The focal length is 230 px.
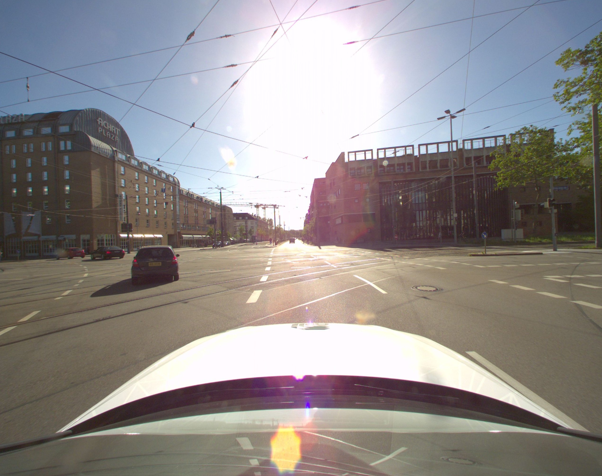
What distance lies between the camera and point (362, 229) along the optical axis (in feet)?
163

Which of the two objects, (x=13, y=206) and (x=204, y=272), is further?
(x=13, y=206)

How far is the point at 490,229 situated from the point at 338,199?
31070 mm

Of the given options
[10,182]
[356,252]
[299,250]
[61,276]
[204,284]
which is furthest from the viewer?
[10,182]

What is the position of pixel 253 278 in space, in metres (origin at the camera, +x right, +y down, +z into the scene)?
(-1.99, 1.66, 9.68)

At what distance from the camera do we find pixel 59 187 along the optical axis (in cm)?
4476

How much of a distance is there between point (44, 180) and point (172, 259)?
58.1 m

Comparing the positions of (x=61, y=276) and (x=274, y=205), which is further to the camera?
(x=274, y=205)

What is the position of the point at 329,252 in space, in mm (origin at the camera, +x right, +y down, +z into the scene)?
(2804, 1423, 22140)

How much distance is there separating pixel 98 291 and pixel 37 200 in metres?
57.3

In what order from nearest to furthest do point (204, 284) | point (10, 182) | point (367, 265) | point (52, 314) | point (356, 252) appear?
point (52, 314) < point (204, 284) < point (367, 265) < point (356, 252) < point (10, 182)

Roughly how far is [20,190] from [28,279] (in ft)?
173

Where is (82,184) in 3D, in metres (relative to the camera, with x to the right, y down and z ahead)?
(-40.98, -9.98, 44.04)

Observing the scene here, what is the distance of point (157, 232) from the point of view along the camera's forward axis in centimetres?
6314

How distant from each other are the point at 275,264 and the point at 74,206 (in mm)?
51445

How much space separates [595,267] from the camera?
27.3 feet

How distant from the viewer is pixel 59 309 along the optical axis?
6.07 meters

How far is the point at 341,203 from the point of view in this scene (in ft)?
173

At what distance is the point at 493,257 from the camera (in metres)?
12.0

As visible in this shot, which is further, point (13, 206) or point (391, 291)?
point (13, 206)

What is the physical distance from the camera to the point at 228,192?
61.7ft

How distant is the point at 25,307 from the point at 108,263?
17.3m

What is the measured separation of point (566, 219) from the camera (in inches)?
2235
